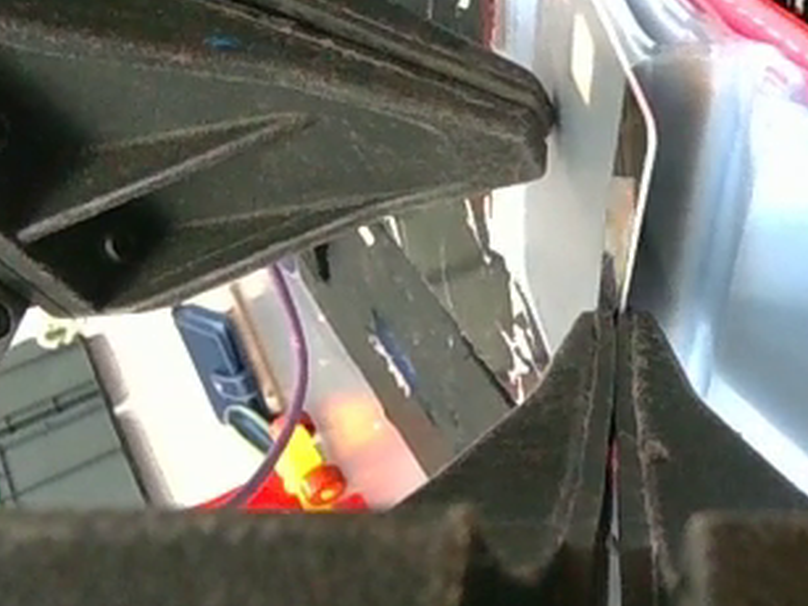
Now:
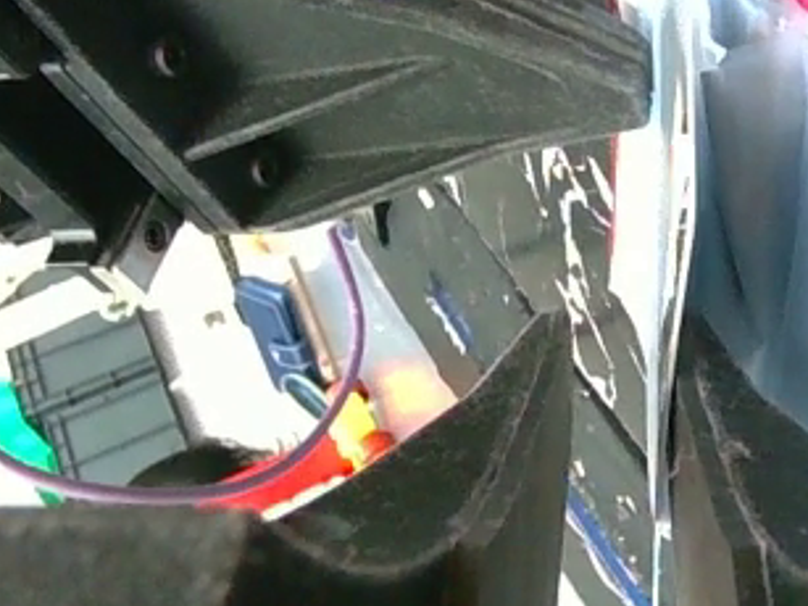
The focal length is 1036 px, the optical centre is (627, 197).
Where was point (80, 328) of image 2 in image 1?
[15, 355]
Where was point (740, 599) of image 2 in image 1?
on the gripper
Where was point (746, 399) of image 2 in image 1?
on the gripper
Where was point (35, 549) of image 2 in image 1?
on the gripper
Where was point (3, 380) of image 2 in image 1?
out of view
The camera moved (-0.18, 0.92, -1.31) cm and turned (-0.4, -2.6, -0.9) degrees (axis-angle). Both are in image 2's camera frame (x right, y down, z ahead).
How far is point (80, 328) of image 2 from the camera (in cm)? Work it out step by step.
In image 1: (15, 355)
Lens distortion: too large to triangulate
Depth ≈ 277.5 cm
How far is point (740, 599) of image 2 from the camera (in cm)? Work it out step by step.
In image 1: it moves with the camera, so can't triangulate
Depth ≈ 6.2 cm
